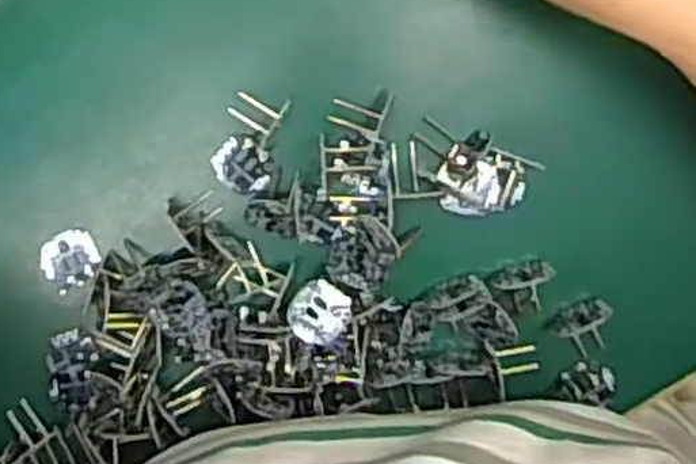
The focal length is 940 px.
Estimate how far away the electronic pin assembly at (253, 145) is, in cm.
39.2
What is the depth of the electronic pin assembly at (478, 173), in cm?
38.5
